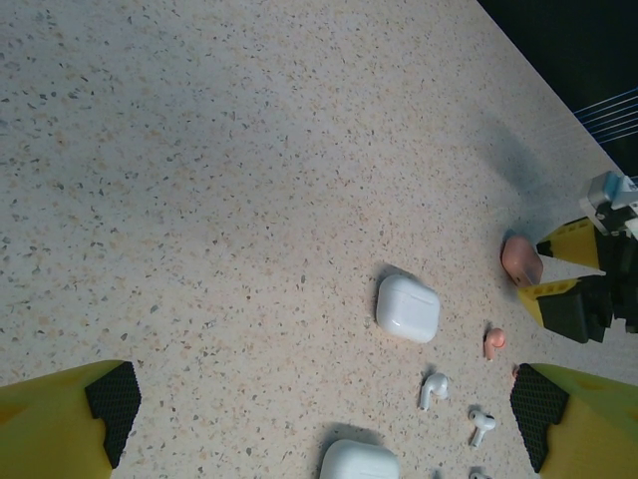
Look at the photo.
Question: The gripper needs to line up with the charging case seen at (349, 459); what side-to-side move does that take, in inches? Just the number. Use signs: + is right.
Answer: +0.6

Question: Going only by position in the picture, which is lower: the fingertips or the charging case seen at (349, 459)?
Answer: the charging case seen at (349, 459)

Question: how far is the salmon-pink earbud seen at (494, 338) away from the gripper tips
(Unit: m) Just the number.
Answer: 0.325

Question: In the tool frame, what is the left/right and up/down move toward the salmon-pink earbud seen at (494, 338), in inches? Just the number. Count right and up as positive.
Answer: [+6.4, -7.0]

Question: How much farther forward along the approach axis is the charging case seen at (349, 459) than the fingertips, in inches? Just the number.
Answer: 3.2

